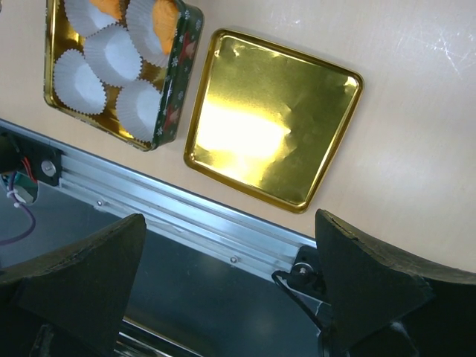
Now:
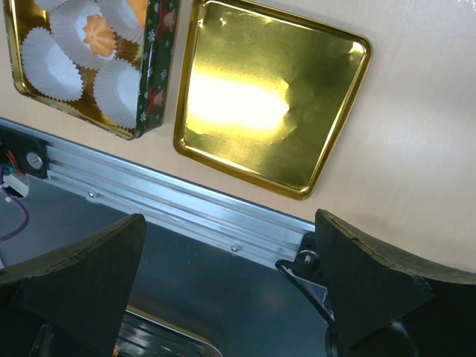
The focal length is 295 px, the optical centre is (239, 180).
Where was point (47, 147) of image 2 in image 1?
[62, 156]
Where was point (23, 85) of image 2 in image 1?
[51, 98]
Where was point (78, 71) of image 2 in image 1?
[103, 88]
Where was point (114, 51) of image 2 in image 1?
[139, 72]
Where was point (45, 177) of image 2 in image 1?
[56, 184]
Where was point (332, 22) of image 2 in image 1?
[330, 59]
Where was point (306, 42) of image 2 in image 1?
[308, 74]
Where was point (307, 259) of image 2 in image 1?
[302, 272]
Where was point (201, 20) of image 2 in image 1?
[217, 51]
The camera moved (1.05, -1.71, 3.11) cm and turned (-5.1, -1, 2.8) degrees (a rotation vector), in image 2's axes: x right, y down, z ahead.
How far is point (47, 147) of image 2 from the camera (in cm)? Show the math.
Same point in image 1: (62, 156)
Lens distortion: small
With the camera's turn undone = (62, 156) rotated by (5.1, 1, -2.8) degrees = (66, 138)
Disparity in x = 66 - 47 = 19 px
Pixels from centre = 66 - 239 = -173 px
Depth = (focal length * move right - pixels from centre * move ahead) / disparity = (295 * 1.05 - (-173) * 3.11) / 19 = (309.75 - (-538.03)) / 19 = 847.78 / 19 = 44.6 cm
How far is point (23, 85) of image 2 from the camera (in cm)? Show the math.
Same point in image 1: (51, 98)
Lens distortion: small
With the camera's turn undone = (51, 98) rotated by (5.1, 1, -2.8) degrees = (49, 79)
Disparity in x = 49 - 23 = 26 px
Pixels from centre = 49 - 239 = -190 px
Depth = (focal length * move right - pixels from centre * move ahead) / disparity = (295 * 1.05 - (-190) * 3.11) / 26 = (309.75 - (-590.9)) / 26 = 900.65 / 26 = 34.6 cm
